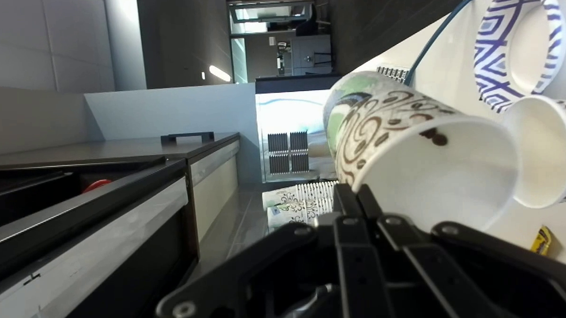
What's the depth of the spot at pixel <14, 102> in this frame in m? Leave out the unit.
1.8
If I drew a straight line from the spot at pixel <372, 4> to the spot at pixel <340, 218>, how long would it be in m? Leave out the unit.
4.9
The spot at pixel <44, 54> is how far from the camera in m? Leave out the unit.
2.5
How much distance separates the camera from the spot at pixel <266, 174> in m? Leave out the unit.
2.0
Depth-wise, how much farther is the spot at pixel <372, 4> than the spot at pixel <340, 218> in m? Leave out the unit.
4.3
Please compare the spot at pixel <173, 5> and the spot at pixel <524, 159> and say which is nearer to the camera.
spot at pixel <524, 159>
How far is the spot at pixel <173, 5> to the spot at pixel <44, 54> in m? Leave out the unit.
2.2
